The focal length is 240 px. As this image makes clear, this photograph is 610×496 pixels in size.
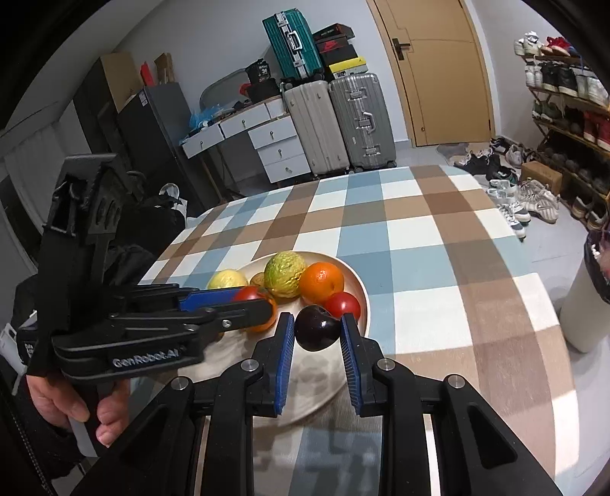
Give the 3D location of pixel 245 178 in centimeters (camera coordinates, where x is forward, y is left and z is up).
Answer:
(219.8, 72.3, 87.0)

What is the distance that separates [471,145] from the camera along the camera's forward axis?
1.62 m

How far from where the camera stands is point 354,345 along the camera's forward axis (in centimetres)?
9.2

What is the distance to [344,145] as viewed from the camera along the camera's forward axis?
59.95 inches

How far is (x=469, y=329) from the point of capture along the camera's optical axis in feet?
0.53

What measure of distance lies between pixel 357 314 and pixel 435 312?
0.07 m

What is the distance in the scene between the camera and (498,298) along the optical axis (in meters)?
0.17

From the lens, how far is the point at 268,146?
1.59 metres

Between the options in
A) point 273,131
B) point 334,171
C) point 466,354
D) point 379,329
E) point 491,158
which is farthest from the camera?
point 334,171

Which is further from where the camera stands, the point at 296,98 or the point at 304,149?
the point at 304,149

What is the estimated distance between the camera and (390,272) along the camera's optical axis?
0.24 meters

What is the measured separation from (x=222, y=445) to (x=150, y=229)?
2.845ft

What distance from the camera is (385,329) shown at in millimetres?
192

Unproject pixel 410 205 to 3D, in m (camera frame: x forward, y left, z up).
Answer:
(0.326, -0.141, 0.089)

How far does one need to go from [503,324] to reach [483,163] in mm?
1489

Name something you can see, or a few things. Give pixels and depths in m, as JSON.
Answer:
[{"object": "dark plum", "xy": [317, 329], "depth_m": 0.117}]

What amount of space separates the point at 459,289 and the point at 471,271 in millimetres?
30

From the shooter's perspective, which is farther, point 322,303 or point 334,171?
point 334,171
